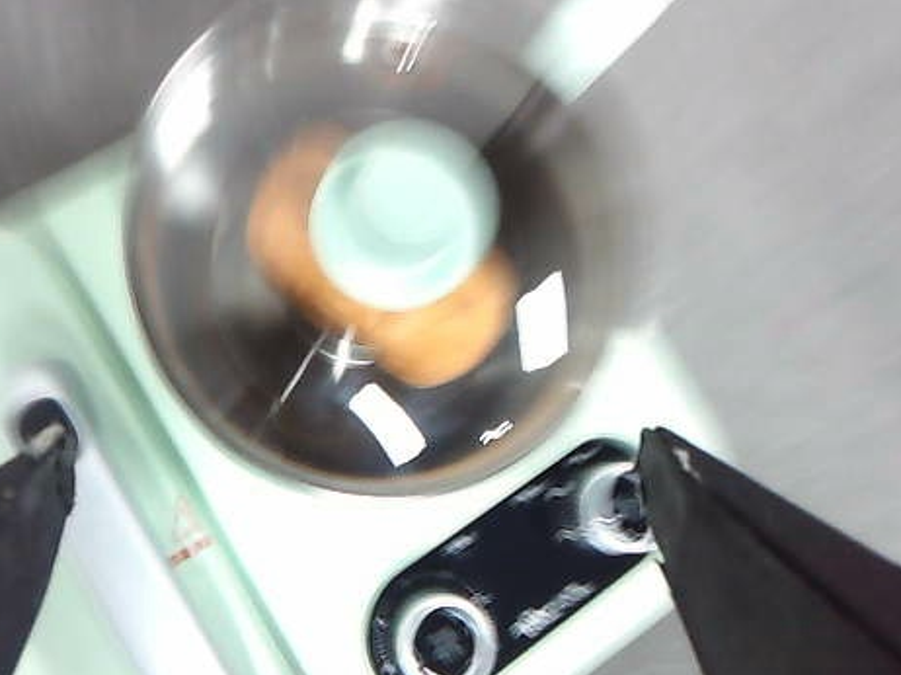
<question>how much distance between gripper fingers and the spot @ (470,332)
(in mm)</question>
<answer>Estimated at 161 mm.</answer>
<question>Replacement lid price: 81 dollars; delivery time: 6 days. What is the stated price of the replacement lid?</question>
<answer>81 dollars</answer>
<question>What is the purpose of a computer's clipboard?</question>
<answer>The clipboard temporarily stores copied or cut data so that it can be pasted elsewhere.</answer>
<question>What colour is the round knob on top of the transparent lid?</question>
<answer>The knob is a pale mint green.</answer>
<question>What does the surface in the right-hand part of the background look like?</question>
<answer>It is a plain grey surface that appears somewhat blurred.</answer>
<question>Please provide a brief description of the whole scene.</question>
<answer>A compact cooking appliance with a dark pan and a transparent lid is viewed from above, with brownish-orange food visible beneath the lid. A black control panel with two round dials is at the front of the appliance. Dark gripper fingers extend into view from both sides, and parts of the image are blurred.</answer>
